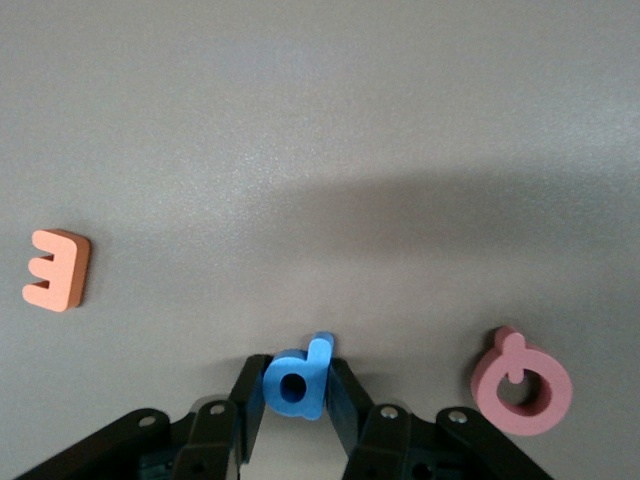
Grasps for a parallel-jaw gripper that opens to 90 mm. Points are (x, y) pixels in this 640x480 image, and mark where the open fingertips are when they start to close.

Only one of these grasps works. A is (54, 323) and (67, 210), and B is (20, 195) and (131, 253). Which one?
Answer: A

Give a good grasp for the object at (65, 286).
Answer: [[15, 254], [108, 283]]

